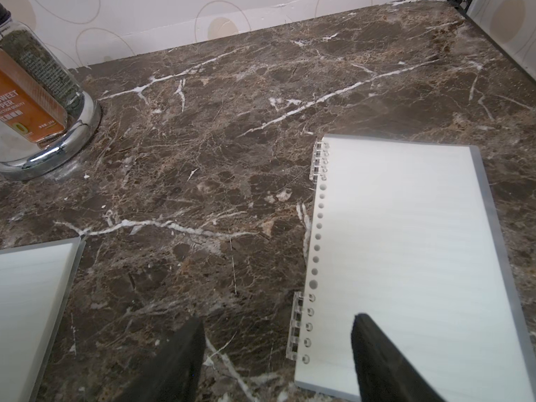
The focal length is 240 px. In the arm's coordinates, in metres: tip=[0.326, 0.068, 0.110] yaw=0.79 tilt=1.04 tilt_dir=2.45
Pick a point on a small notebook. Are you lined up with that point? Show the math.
Small notebook: at (407, 257)
Going straight down, the gripper lands at: (296, 339)
Offset right in the image ≈ 0.092 m
Offset up in the image ≈ 0.055 m
Image right, in the arm's axes = (cos(yaw), sin(yaw)) = (cos(0.79), sin(0.79)) = (0.704, 0.710)
Image up, in the arm's axes = (-sin(yaw), cos(yaw)) = (-0.710, 0.704)
Move = offset right * image right + offset up * image up = 0.092 * (0.704, 0.710) + 0.055 * (-0.710, 0.704) = (0.026, 0.104) m
New position = tip + move = (0.326, 0.068) + (0.026, 0.104) = (0.352, 0.172) m
Distance to move = sqrt(0.026^2 + 0.104^2) = 0.107 m
Lined up (within 0.02 m)? 0.107 >= 0.02, so no
